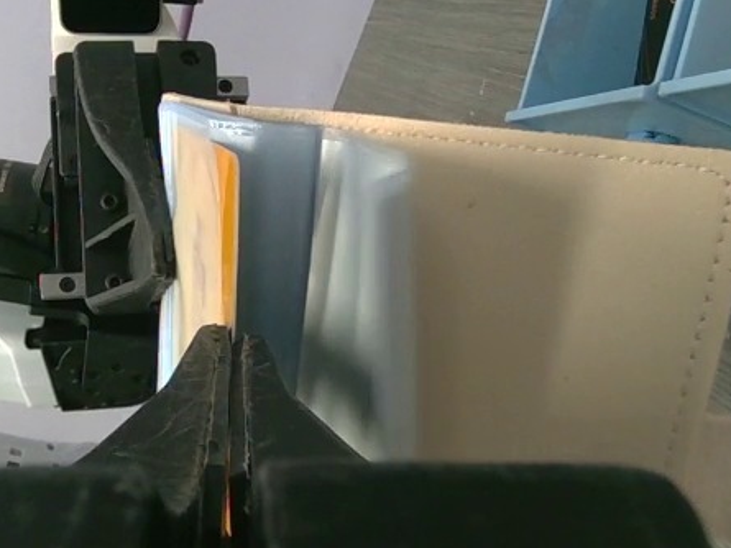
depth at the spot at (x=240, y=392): 10.3 cm.
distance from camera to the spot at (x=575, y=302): 12.1 cm.
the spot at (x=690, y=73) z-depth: 23.8 cm.
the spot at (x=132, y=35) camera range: 28.3 cm.
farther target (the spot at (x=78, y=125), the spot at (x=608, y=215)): The spot at (x=78, y=125).
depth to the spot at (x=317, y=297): 13.5 cm.
